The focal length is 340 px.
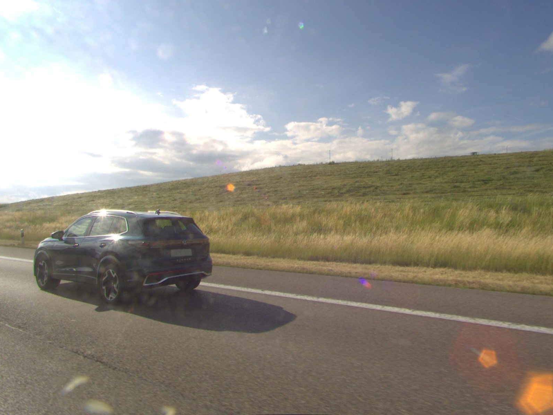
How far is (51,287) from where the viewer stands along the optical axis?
7334 mm

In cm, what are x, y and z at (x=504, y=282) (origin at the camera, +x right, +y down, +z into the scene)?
(566, 179, 813)

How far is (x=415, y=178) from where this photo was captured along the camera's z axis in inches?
1754

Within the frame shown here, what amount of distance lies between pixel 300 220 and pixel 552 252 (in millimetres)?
15612

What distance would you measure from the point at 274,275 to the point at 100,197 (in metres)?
81.8

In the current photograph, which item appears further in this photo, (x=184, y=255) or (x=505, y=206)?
(x=505, y=206)

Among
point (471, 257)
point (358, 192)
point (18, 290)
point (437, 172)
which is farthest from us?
point (437, 172)

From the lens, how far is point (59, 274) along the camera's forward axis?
7258 mm

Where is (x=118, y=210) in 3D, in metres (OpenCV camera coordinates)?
(-20.99, 0.45, 46.16)

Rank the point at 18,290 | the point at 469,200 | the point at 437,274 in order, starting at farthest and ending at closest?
the point at 469,200 > the point at 437,274 > the point at 18,290

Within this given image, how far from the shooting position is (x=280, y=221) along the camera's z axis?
25.0 meters

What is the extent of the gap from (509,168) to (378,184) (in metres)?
17.4

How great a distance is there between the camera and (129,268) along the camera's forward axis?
230 inches

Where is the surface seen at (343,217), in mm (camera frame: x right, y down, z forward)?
(5052, 707, 25474)

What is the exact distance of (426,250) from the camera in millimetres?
11503

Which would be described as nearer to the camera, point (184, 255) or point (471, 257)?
point (184, 255)

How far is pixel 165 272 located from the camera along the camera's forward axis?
5.64 metres

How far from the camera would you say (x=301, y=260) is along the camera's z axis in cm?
1331

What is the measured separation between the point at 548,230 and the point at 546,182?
19569mm

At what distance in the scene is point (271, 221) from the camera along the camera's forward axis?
2731 cm

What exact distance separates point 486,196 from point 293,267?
1005 inches

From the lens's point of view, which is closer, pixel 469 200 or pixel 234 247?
pixel 234 247

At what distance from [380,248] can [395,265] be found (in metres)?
1.32
